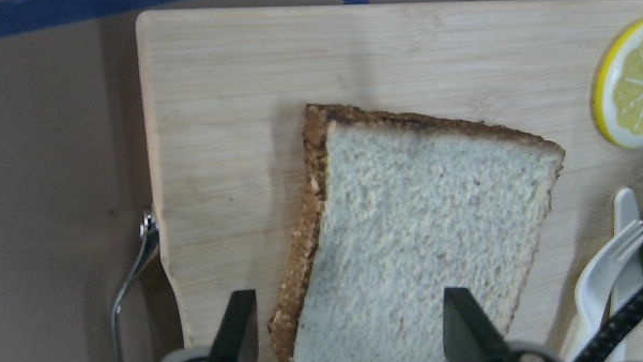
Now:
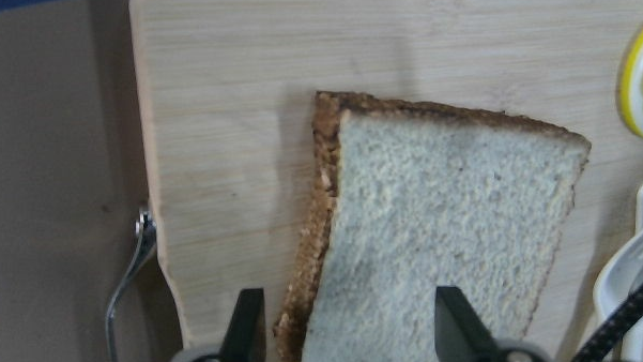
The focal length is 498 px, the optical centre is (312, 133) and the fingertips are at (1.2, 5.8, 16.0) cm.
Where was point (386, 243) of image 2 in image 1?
[372, 244]
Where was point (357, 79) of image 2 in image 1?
[344, 93]
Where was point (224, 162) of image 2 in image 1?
[221, 169]
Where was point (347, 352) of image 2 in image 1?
[336, 347]
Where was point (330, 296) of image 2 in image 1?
[320, 293]
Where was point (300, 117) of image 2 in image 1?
[291, 127]
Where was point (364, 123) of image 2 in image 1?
[349, 133]
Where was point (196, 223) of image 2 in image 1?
[196, 225]
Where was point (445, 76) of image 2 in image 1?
[427, 89]
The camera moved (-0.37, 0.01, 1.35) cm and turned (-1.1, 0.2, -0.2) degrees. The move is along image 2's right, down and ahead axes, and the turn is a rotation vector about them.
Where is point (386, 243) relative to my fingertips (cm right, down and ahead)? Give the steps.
In image 1: (372, 244)
Lens distortion: small
Corrected for the turn = (372, 244) rotated by (1.1, -0.2, 0.2) degrees = (370, 234)
Disparity in x = 370 - 386 = -16 px
Pixels from centre = 370 - 312 = 58 px
Depth = (focal length * move right - pixels from centre * move ahead) / disparity = (498 * (-0.37) - 58 * 1.35) / (-16) = (-184.26 - 78.3) / (-16) = -262.56 / (-16) = 16.4 cm
Right of the camera = (x - centre x) * depth / focal length = (386 - 312) * 16.4 / 498 = 2.4 cm
Down from the camera = (y - centre y) * depth / focal length = (243 - 133) * 16.4 / 498 = 3.6 cm
From the fingertips = (right, down, depth) - fingertips = (2.4, 3.6, 16.4) - (1.2, 5.8, 16.0) = (1.2, -2.2, 0.4) cm
Between the fingers? no
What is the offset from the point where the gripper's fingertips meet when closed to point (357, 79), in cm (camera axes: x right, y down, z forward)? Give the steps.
In image 1: (344, 93)
Lens distortion: small
Corrected for the turn = (344, 93) rotated by (1.1, -0.2, 0.2) degrees = (342, 83)
Disparity in x = 342 - 357 = -15 px
Pixels from centre = 342 - 312 = 30 px
Depth = (focal length * move right - pixels from centre * move ahead) / disparity = (498 * (-0.37) - 30 * 1.35) / (-15) = (-184.26 - 40.5) / (-15) = -224.76 / (-15) = 15.0 cm
Right of the camera = (x - centre x) * depth / focal length = (357 - 312) * 15.0 / 498 = 1.4 cm
Down from the camera = (y - centre y) * depth / focal length = (79 - 133) * 15.0 / 498 = -1.6 cm
From the fingertips = (right, down, depth) - fingertips = (1.4, -1.6, 15.0) - (1.2, 5.8, 16.0) = (0.2, -7.4, -1.0) cm
Between the fingers? no
